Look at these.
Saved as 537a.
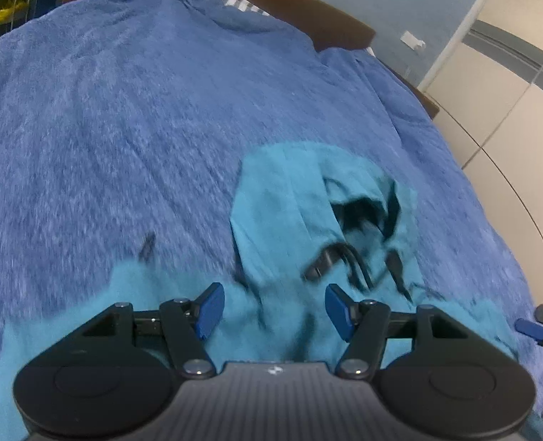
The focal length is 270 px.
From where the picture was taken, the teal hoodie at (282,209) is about 29.5 centimetres away.
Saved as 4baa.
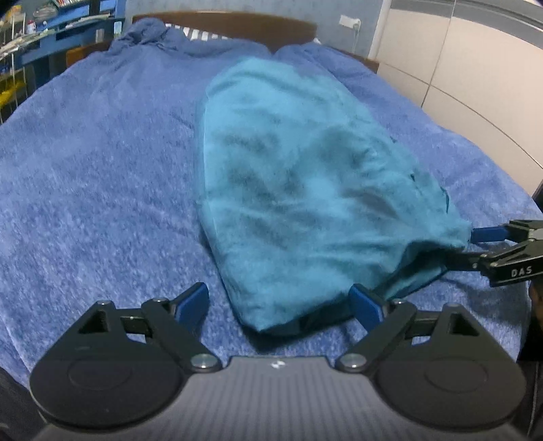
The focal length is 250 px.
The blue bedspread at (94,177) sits 28.8 centimetres from the camera.
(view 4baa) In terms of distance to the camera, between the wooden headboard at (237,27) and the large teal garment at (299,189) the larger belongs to the wooden headboard.
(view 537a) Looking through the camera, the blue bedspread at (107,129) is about 30.8 centimetres away.
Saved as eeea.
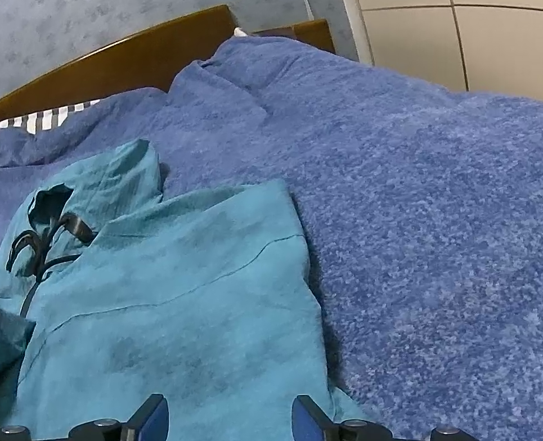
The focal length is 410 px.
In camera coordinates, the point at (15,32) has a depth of 169.8 centimetres.
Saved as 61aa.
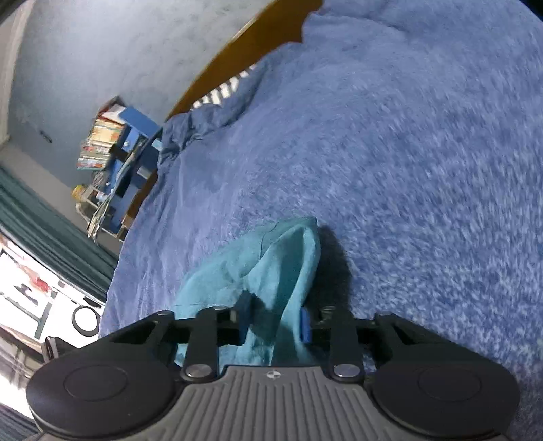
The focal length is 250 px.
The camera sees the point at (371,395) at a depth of 4.9 centimetres.
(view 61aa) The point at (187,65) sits 142.7 centimetres from the camera.
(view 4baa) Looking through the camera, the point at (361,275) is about 17.8 centimetres away.
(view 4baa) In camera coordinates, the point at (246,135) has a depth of 27.7 centimetres.
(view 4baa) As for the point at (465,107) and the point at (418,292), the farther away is the point at (465,107).
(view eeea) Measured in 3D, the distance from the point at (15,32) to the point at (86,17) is 38.2 centimetres.
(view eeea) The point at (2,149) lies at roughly 154.2 centimetres from the camera.
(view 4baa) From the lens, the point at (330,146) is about 29.2 centimetres away.
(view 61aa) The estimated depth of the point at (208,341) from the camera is 7.2 centimetres.
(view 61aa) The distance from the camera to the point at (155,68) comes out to 143.5 centimetres.
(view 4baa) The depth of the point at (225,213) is 20.7 centimetres.
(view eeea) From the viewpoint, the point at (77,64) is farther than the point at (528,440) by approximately 162.9 centimetres.
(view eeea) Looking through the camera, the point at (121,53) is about 176.2 centimetres away.
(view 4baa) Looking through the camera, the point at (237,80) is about 33.6 centimetres away.
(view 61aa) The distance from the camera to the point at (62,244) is 206.4 centimetres.
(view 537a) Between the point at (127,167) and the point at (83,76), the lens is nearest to the point at (127,167).
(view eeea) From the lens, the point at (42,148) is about 153.2 centimetres away.
